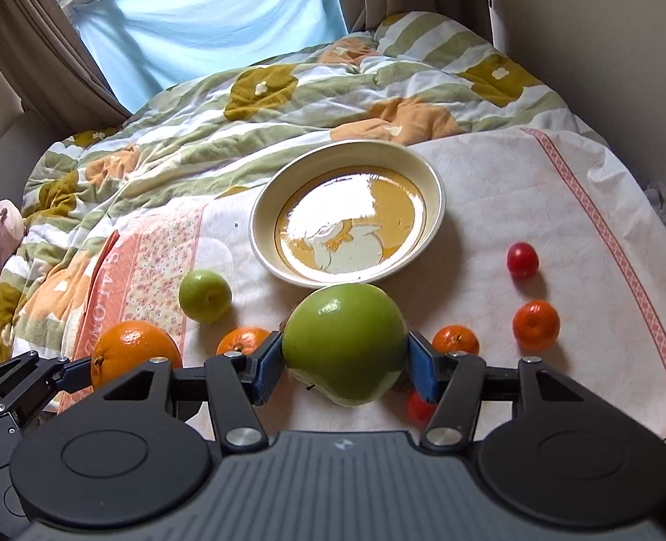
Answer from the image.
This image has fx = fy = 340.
For this image, determine the depth of the point at (340,162). Answer in metres. Leave out the unit.
=> 0.40
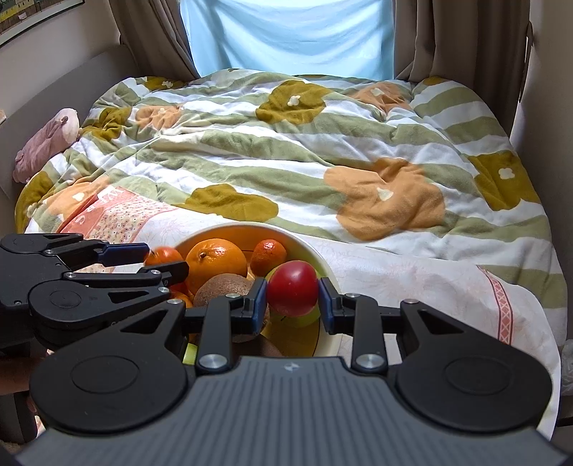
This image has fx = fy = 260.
For this image, determine the depth of the point at (102,39). Answer in metres. Leave out the unit.
=> 1.04
